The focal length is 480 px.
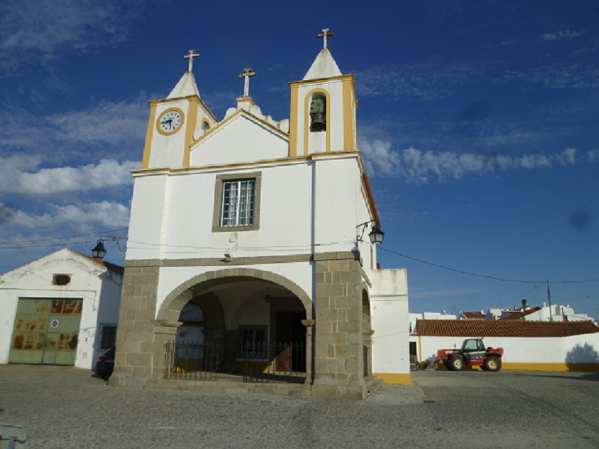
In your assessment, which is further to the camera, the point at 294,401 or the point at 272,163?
the point at 272,163

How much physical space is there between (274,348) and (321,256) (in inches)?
213

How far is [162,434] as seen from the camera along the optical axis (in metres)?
6.27

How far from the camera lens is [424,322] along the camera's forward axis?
100ft

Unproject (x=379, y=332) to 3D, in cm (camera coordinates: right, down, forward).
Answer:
(243, 330, 1450)

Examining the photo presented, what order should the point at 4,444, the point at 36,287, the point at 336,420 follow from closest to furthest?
the point at 4,444 → the point at 336,420 → the point at 36,287

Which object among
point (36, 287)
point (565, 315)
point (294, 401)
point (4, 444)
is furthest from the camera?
point (565, 315)

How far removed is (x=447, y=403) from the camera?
32.6 ft

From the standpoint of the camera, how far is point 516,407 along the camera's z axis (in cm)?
944

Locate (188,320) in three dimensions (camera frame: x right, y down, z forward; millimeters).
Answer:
(-3881, 3336, 16545)

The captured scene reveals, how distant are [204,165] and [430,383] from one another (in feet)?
31.9

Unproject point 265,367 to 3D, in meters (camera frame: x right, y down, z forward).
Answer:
(-1.10, 4.63, 15.40)

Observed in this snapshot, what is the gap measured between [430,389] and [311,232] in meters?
5.68

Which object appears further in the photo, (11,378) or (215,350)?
(215,350)

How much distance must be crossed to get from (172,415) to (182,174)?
6.76 m

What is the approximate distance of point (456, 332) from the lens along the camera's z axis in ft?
92.7

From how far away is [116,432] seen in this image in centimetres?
632

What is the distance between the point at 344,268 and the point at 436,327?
68.2ft

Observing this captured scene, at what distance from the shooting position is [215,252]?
38.7ft

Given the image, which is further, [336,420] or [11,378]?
[11,378]

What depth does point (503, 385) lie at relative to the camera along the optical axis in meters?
14.6

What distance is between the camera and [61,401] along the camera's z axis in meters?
8.90

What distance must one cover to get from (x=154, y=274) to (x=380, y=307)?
271 inches
